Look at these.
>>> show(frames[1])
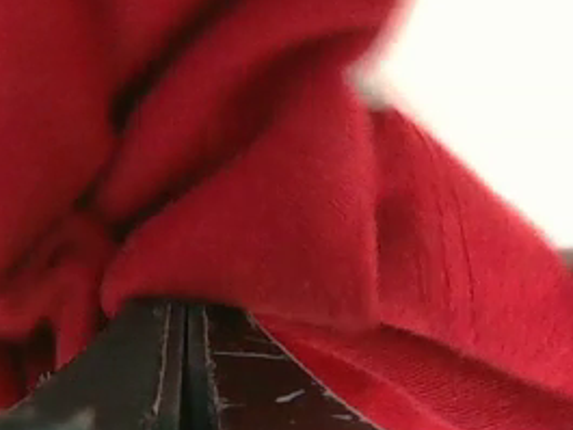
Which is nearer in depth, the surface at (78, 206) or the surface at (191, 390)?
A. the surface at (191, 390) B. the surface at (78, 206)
A.
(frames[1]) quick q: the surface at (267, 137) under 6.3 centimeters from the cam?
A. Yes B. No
B.
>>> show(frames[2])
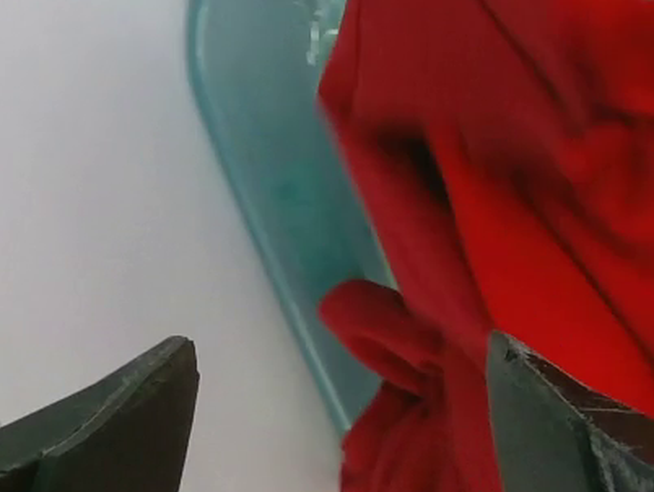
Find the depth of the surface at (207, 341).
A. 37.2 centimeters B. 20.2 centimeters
A.
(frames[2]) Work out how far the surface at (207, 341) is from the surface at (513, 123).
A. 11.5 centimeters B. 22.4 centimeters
B.
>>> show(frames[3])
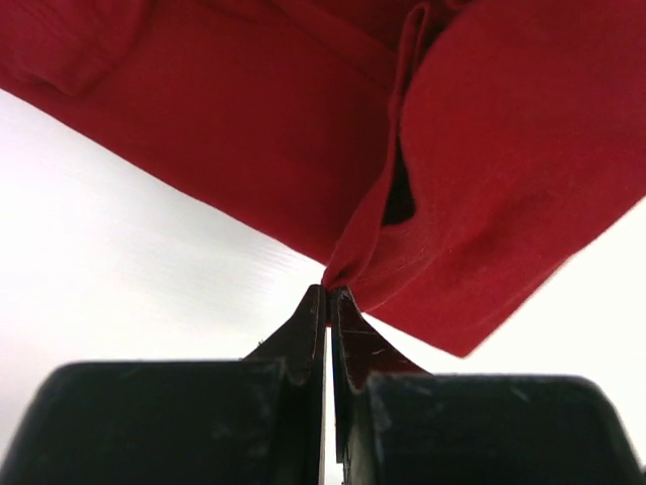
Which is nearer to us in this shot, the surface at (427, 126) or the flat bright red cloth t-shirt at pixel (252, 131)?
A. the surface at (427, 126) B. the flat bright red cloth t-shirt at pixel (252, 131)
A.
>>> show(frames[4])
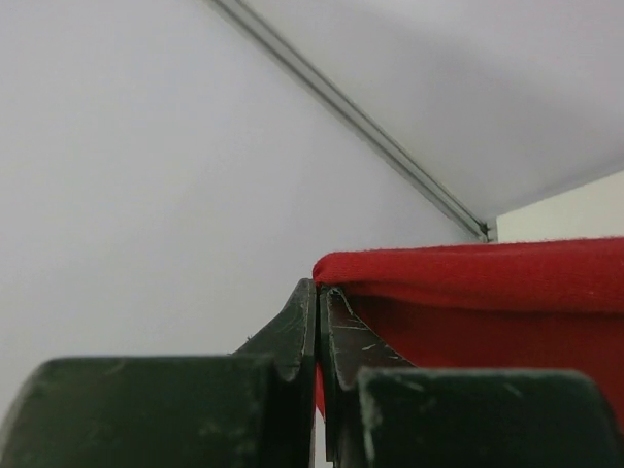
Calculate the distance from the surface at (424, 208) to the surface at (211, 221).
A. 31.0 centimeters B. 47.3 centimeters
B.
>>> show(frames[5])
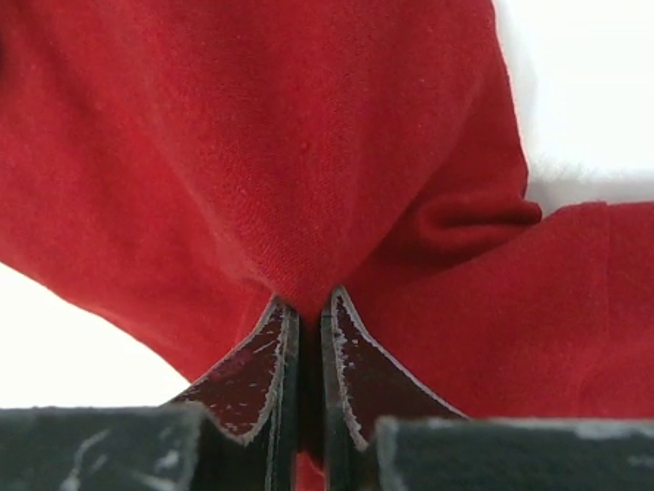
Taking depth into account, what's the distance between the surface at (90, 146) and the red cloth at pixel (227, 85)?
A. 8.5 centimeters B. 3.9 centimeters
A.
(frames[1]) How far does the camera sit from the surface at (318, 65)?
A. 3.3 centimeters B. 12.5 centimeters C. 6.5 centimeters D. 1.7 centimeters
B.
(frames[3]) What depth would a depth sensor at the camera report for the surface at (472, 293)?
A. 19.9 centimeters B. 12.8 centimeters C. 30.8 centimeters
A.
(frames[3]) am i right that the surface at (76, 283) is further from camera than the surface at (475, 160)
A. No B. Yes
B.
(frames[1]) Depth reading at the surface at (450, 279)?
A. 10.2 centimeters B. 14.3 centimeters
B.
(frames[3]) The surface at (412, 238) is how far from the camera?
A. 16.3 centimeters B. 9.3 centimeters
A.
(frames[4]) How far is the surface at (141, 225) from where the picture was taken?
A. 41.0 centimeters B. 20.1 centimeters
A.
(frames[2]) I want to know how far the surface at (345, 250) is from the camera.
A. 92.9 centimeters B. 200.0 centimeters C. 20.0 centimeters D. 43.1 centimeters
D.
